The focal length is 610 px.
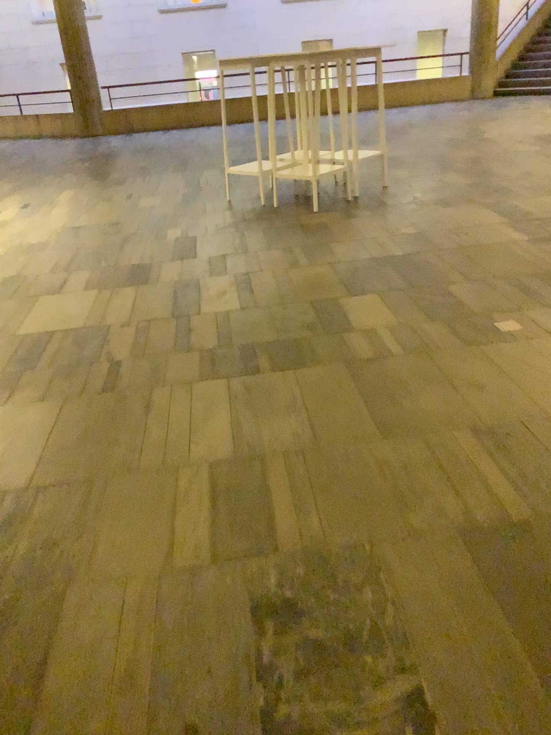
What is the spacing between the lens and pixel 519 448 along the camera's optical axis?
1929mm

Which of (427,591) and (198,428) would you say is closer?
(427,591)

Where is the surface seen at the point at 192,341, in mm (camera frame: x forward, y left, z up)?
(2908, 392, 85)

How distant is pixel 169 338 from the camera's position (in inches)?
116

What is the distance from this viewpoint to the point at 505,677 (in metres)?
1.25

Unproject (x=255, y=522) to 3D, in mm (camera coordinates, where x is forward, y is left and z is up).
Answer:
(1726, 53, -463)

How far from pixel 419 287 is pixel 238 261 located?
1.26m

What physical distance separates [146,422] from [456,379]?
1203 millimetres

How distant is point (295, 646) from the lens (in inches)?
53.3

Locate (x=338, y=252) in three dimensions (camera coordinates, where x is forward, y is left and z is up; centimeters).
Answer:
(400, -42, 70)

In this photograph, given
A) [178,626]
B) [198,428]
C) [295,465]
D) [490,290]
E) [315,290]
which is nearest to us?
[178,626]

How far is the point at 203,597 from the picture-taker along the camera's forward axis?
150 cm

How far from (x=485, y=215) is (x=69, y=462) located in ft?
11.8

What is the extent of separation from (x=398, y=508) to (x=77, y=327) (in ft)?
6.92

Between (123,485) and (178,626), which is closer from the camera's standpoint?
(178,626)

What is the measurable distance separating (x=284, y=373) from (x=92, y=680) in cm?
145

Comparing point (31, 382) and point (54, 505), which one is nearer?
point (54, 505)

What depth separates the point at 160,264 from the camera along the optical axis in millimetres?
4082

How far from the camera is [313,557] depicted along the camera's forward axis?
1.59m

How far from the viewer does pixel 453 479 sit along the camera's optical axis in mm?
1824

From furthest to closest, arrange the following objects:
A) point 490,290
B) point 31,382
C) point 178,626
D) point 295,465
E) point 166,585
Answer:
point 490,290 → point 31,382 → point 295,465 → point 166,585 → point 178,626

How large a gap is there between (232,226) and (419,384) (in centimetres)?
285

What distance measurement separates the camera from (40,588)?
1.57 metres
